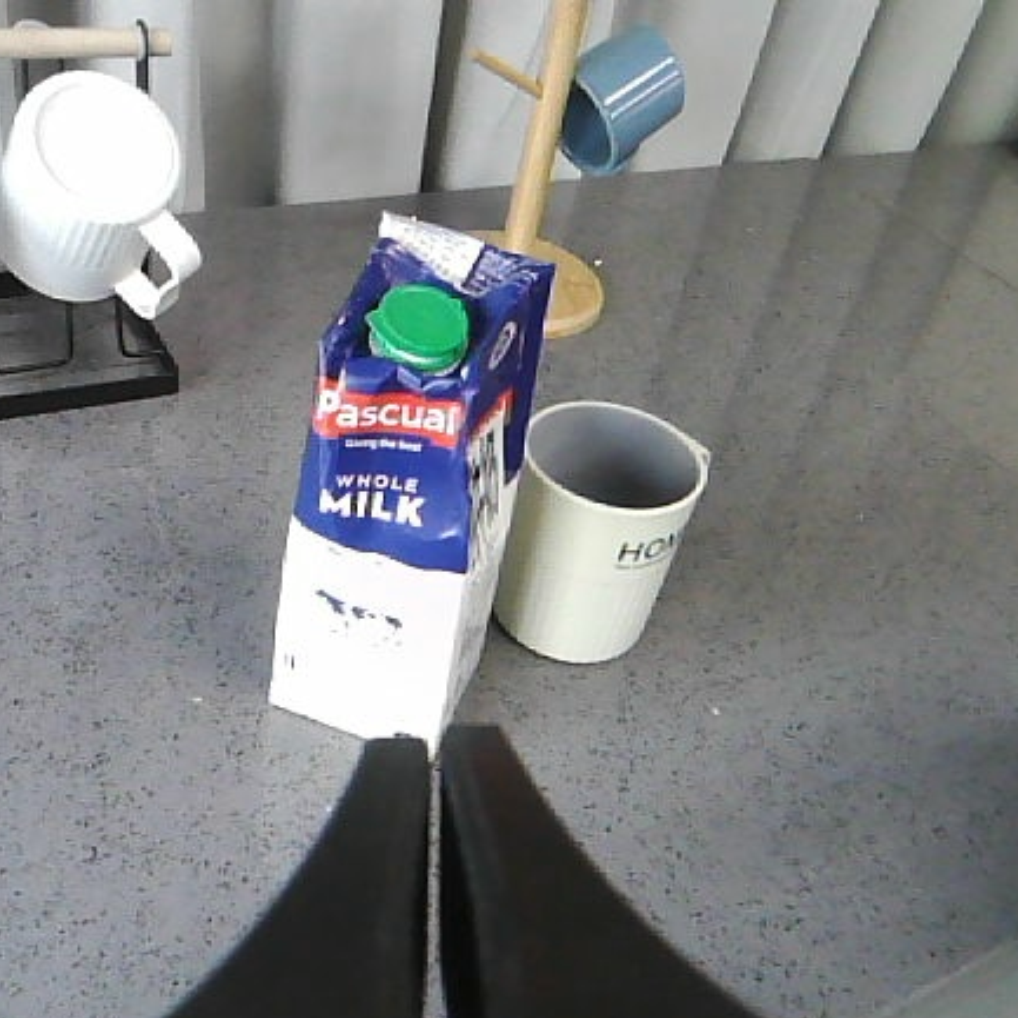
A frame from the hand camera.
Question: If the robot exchanged the positions of the cup and the green cap at pixel (422, 323), would the cup appear on the right or left of the green cap at pixel (422, 323)?
Answer: left

Question: From the camera's view, does putting your hand on the right side of the cup and pushing move the cup toward the green cap at pixel (422, 323)?
Answer: yes

